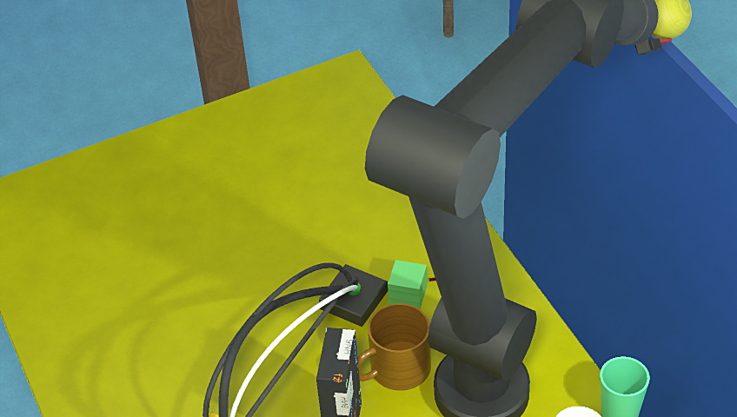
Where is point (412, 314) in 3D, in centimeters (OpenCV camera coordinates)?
(6.2, 15.1, 210.2)

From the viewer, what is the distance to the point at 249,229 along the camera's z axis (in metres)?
2.33

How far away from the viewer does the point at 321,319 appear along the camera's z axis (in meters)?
2.03

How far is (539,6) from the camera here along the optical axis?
196.0 cm

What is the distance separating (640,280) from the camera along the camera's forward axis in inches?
103.38

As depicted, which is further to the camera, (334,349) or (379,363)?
(379,363)

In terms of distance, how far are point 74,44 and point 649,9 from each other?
237.9 centimetres

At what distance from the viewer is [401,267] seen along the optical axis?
219.6cm

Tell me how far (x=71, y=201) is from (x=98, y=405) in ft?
1.36

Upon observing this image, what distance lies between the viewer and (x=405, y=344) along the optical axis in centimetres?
215.2

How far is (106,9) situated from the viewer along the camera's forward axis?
421.7cm

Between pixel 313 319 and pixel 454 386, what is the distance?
0.846 feet

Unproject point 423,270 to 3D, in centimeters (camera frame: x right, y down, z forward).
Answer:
(8.2, 9.2, 218.9)

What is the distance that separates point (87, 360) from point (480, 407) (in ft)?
1.91

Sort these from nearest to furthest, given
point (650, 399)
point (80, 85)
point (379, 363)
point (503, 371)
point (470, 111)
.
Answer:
point (470, 111)
point (503, 371)
point (379, 363)
point (650, 399)
point (80, 85)

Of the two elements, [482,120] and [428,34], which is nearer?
[482,120]

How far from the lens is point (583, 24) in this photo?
1927 mm
